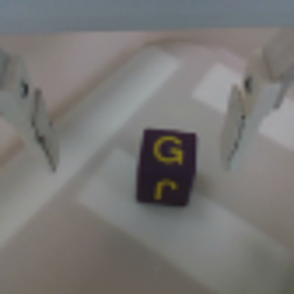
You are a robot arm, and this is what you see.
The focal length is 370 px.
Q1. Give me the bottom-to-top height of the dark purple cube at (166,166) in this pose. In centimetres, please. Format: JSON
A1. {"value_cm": 4}

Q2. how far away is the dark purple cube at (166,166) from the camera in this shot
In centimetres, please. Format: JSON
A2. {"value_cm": 22}

